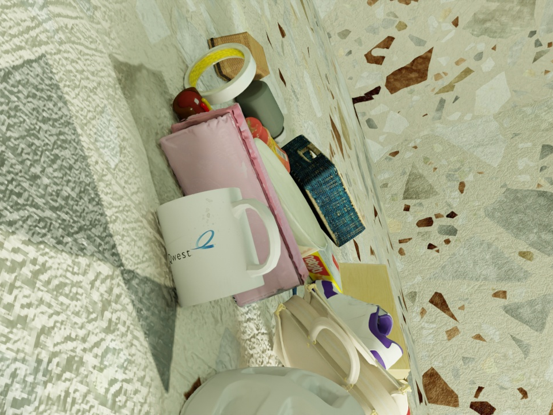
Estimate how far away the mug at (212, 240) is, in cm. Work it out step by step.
Opposite edges: (167, 256), (278, 228)
Actual size ≈ 10.9 cm
Size in pixels = √((278 - 167)² + (256 - 228)²) = 114 px
Focal length ≈ 530 px
Distance = focal length · actual size / size in pixels = 530 · 10.9 / 114 = 50.7 cm
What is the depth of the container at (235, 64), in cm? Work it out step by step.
Opposite edges: (214, 67), (265, 54)
Actual size ≈ 8.5 cm
Size in pixels = √((265 - 214)² + (67 - 54)²) = 53 px
Distance = focal length · actual size / size in pixels = 530 · 8.5 / 53 = 85.0 cm
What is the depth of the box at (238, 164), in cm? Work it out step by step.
Opposite edges: (194, 115), (272, 295)
Actual size ≈ 22.5 cm
Size in pixels = √((272 - 194)² + (295 - 115)²) = 196 px
Distance = focal length · actual size / size in pixels = 530 · 22.5 / 196 = 60.8 cm
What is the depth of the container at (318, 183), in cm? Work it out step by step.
Opposite edges: (293, 138), (352, 239)
Actual size ≈ 22.6 cm
Size in pixels = √((352 - 293)² + (239 - 138)²) = 117 px
Distance = focal length · actual size / size in pixels = 530 · 22.6 / 117 = 102.4 cm
